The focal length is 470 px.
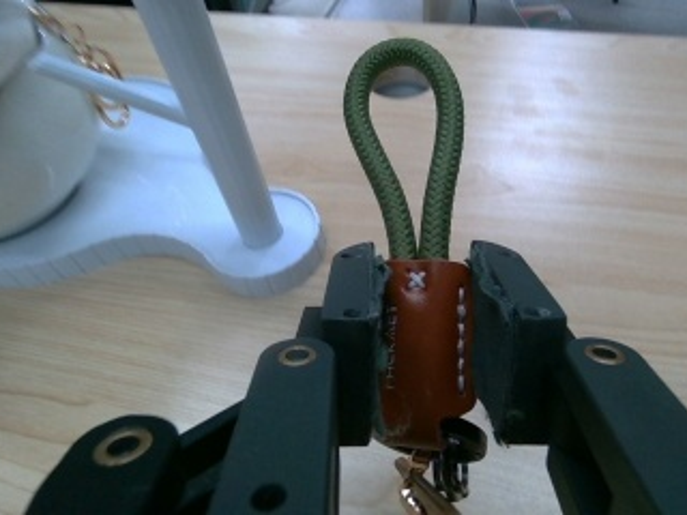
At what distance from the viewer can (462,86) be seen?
31.8 cm

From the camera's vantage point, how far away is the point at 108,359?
0.215 m

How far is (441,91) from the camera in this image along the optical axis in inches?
4.01

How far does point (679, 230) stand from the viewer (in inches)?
8.72

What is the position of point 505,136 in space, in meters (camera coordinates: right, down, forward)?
(0.100, -0.075, 0.281)

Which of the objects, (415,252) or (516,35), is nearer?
(415,252)

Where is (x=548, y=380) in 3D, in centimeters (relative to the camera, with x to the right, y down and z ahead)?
(3.4, 2.0, 7.4)

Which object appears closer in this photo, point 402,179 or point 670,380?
point 670,380

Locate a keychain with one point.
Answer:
(426, 344)

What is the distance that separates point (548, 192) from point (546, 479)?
15.0cm

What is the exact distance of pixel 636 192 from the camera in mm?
240

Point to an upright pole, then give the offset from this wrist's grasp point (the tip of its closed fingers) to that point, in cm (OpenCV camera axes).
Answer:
[207, 119], offset (-6.8, -5.6, 6.1)

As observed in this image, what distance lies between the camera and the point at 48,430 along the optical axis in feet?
0.650

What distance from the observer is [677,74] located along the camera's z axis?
0.994ft

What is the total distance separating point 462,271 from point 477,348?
0.016 meters

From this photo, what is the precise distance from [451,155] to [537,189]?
173 mm

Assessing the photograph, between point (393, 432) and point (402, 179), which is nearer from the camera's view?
point (393, 432)

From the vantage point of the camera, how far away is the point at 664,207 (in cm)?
23.2

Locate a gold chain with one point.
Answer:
(93, 65)

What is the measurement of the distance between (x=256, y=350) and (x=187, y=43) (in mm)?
123
